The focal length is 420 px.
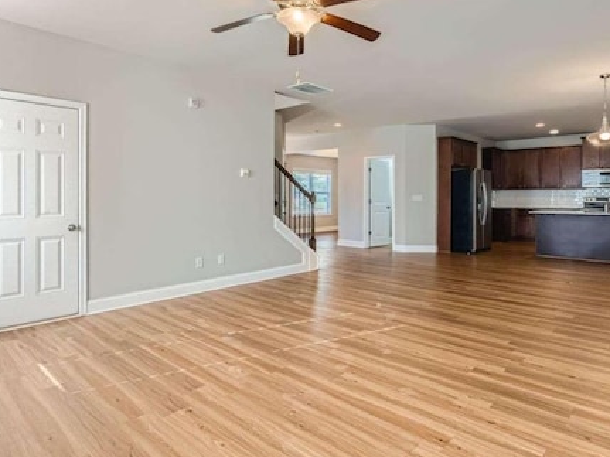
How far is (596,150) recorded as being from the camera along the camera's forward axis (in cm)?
922

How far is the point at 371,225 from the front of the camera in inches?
377

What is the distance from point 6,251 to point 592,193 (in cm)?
1113

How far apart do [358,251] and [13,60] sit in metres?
6.70

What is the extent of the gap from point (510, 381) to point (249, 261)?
12.6 feet

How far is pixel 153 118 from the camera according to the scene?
15.6 feet

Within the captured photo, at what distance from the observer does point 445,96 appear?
6.21 meters

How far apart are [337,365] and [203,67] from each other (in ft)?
12.4

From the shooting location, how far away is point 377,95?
6223 mm

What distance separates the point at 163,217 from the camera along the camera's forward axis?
16.2 ft

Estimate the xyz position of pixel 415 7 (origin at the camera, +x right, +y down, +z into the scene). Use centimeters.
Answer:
(91, -182, 324)

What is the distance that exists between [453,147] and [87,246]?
7245 millimetres

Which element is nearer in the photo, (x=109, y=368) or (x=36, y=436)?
(x=36, y=436)

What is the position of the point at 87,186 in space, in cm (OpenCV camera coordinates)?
(-221, -45, 436)

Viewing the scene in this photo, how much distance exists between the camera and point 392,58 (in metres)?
4.53

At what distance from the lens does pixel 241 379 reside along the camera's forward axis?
2.86 meters

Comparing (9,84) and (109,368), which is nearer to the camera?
(109,368)

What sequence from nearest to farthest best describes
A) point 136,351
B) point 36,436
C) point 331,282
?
point 36,436
point 136,351
point 331,282

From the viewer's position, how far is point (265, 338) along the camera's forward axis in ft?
11.9

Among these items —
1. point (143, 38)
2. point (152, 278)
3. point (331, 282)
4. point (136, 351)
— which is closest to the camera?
point (136, 351)

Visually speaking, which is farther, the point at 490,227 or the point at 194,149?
the point at 490,227

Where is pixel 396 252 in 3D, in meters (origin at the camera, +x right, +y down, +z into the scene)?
(1.96, 0.49, 8.72)

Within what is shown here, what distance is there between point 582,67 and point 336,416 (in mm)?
4852
